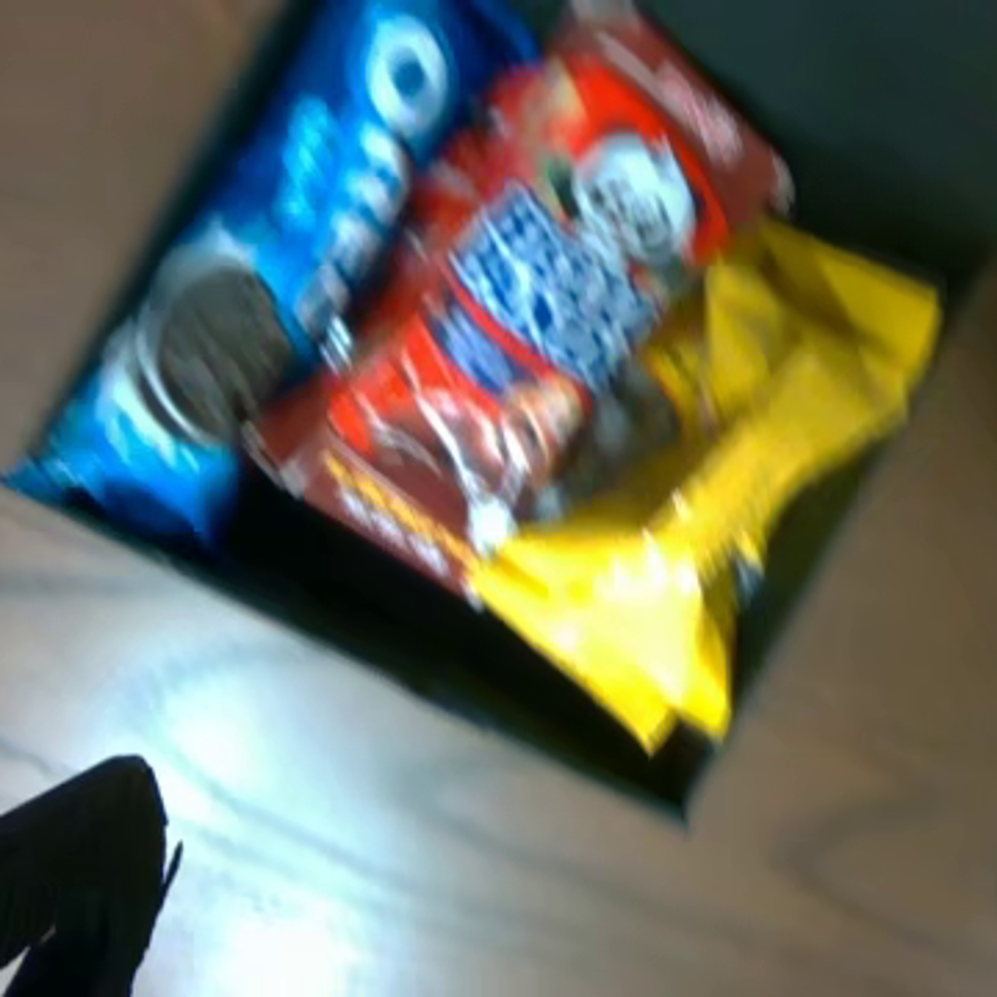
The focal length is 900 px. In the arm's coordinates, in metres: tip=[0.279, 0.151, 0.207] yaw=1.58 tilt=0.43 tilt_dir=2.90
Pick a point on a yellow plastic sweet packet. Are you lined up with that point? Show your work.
Yellow plastic sweet packet: at (607, 582)
Going straight down, the gripper lands at: (528, 632)
Offset right in the picture ≈ 0.018 m
Offset up in the picture ≈ 0.013 m
Picture right, in the arm's axes = (cos(yaw), sin(yaw)) = (cos(1.58), sin(1.58)) = (-0.009, 1.000)
Picture up, in the arm's axes = (-sin(yaw), cos(yaw)) = (-1.000, -0.009)
Move = offset right × picture right + offset up × picture up = 0.018 × (-0.009, 1.000) + 0.013 × (-1.000, -0.009) = (-0.013, 0.018) m
New position = tip + move = (0.279, 0.151) + (-0.013, 0.018) = (0.266, 0.169) m
Length of the move = √((-0.013)² + 0.018²) = 0.022 m
Lined up (within 0.02 m)? 0.022 ≥ 0.02, so no
